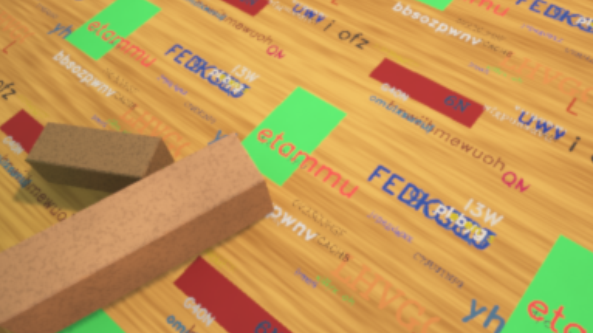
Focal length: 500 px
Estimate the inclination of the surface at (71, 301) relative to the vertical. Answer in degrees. 0
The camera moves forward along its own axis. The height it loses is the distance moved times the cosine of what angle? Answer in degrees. 33
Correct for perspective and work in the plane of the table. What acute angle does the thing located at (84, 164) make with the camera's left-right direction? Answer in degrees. 13
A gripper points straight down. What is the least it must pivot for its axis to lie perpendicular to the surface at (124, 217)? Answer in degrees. 0
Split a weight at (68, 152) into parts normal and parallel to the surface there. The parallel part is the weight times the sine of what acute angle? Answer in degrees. 0
